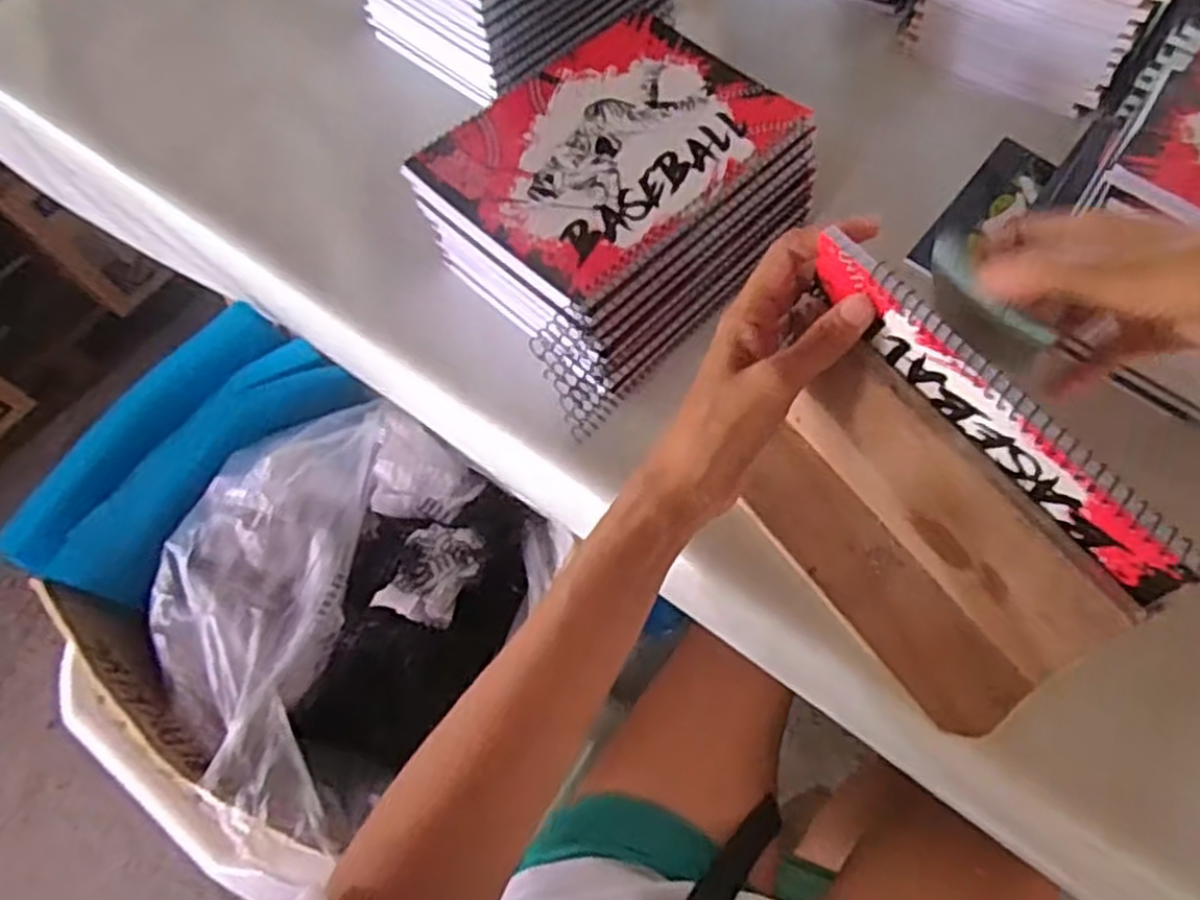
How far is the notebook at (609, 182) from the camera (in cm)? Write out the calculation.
Endpoints: (487, 258), (759, 82)
Actual size ≈ 19.3 cm
Size in pixels = sqrt((759 - 487)^2 + (258 - 82)^2) = 324 px
Focal length ≈ 810 px
Distance from the camera = focal length * actual size / size in pixels = 810 * 19.3 / 324 = 48.2 cm
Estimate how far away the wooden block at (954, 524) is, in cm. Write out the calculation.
Endpoints: (795, 403), (1061, 669)
Actual size ≈ 18.1 cm
Size in pixels = sqrt((1061 - 795)^2 + (669 - 403)^2) = 376 px
Distance from the camera = focal length * actual size / size in pixels = 810 * 18.1 / 376 = 39.0 cm
